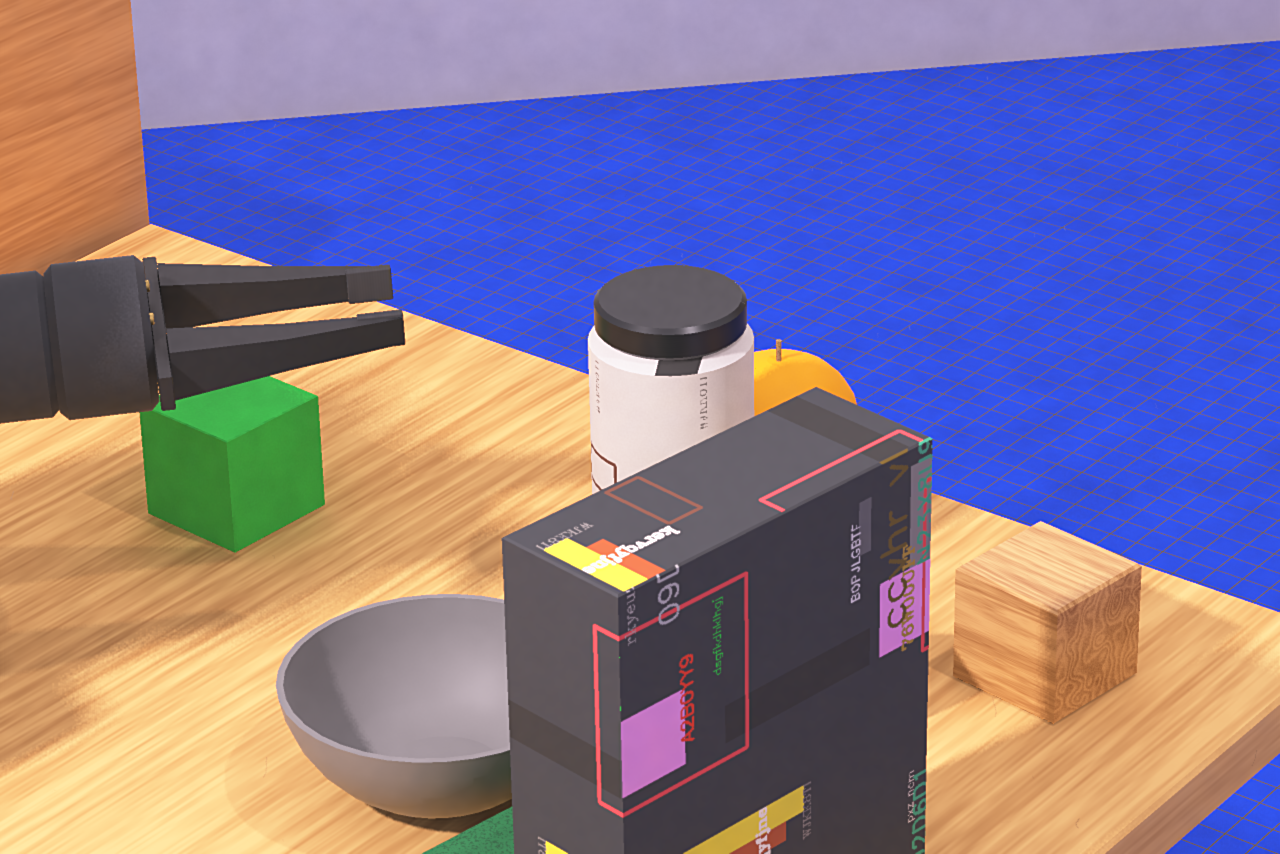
**What's the distance to the block at [1046, 621] from the camera position (feet)? Answer in JSON.**
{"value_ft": 5.4}

**What's the distance to the cube at [234, 461] from the camera position (feet)? Answer in JSON.**
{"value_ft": 5.9}

**Note to self: check how much farther the spot at [365, 584] is from the camera than the spot at [531, 787]. Answer in feet. Answer in JSON.**
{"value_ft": 1.1}

**Between the spot at [599, 478] and the spot at [713, 678], which is nearer the lens? Answer in JSON.**
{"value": "spot at [713, 678]"}

